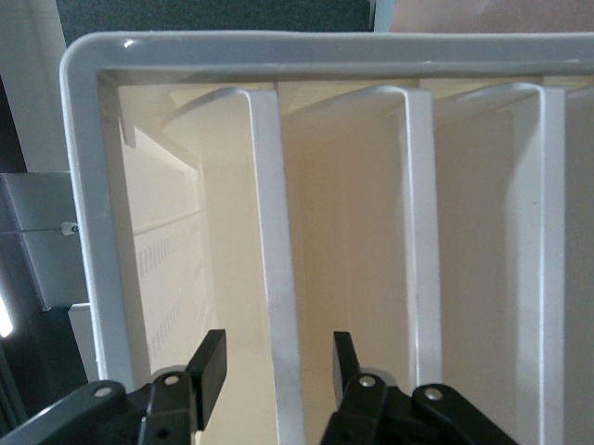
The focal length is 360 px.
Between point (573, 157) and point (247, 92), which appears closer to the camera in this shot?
point (247, 92)

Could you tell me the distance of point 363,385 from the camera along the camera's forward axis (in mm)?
115

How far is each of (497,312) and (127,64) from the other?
8.77 inches

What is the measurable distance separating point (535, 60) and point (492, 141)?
1.97 inches

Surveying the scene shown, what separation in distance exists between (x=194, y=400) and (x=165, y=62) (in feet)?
0.376

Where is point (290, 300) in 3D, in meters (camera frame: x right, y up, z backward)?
(-0.004, -0.031, -0.149)

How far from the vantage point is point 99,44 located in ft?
0.404

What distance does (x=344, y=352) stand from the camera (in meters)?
0.139

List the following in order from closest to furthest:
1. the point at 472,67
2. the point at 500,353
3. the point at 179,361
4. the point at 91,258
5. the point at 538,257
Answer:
1. the point at 91,258
2. the point at 472,67
3. the point at 538,257
4. the point at 500,353
5. the point at 179,361

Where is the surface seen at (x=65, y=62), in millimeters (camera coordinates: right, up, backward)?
(-81, 56, -123)

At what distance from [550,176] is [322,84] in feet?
0.391

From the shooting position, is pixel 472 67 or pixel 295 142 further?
pixel 295 142

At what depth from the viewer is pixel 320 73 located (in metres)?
0.141

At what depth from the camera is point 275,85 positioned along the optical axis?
0.480 feet

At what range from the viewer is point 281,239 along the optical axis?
14.6 cm

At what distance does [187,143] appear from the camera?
252mm

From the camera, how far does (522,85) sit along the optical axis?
0.538 feet
